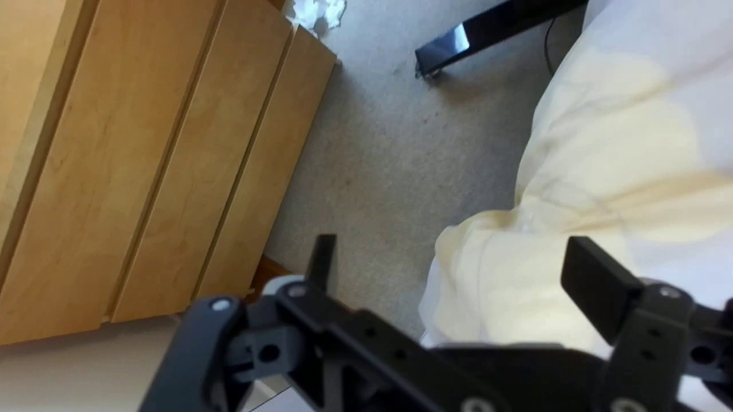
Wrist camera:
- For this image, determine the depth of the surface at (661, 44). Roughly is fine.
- The camera is 41 centimetres from the surface at (661, 44).
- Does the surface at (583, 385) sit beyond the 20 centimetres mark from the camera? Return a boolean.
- False
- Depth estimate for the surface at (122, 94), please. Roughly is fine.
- It's 76 centimetres away.
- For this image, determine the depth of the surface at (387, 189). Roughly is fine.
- Somewhere near 122 centimetres.
